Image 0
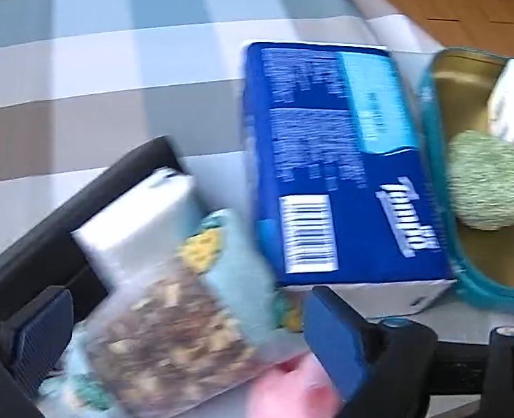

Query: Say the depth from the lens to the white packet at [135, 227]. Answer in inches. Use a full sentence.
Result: The camera is separated from the white packet at [135, 227] by 8.6 inches.
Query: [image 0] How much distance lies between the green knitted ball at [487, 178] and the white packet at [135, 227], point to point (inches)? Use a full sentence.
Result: From the green knitted ball at [487, 178] to the white packet at [135, 227] it is 8.2 inches.
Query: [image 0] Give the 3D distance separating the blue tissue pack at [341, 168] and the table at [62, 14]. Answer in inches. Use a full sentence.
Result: The straight-line distance between the blue tissue pack at [341, 168] and the table at [62, 14] is 10.4 inches.
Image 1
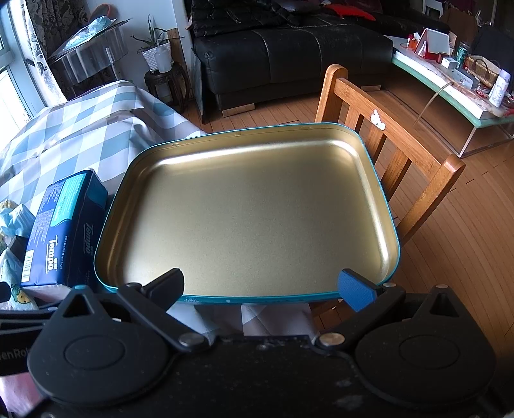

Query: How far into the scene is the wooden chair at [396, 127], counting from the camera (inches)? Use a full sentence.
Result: Measured from the camera, the wooden chair at [396, 127] is 8.9 inches away.
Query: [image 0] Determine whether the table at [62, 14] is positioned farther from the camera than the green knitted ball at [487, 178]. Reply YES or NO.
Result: YES
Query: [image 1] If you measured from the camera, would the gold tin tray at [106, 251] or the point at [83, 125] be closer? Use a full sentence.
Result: In the depth comparison of the gold tin tray at [106, 251] and the point at [83, 125], the closer one is the gold tin tray at [106, 251].
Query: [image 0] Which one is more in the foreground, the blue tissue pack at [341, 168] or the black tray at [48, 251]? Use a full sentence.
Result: Of the blue tissue pack at [341, 168] and the black tray at [48, 251], nearest the camera position is the black tray.
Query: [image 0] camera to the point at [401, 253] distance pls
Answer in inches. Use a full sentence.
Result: The estimated depth of the point at [401, 253] from the camera is 9.6 inches.
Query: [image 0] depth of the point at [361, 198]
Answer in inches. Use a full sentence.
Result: The estimated depth of the point at [361, 198] from the camera is 10.0 inches.
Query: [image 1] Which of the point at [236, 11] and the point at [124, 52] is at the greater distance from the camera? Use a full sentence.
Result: Of the point at [236, 11] and the point at [124, 52], the more distant from the viewpoint is the point at [236, 11].
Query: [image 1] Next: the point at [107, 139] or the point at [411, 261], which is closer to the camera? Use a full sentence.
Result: The point at [107, 139] and the point at [411, 261] differ in depth, and the closer of them is the point at [107, 139].
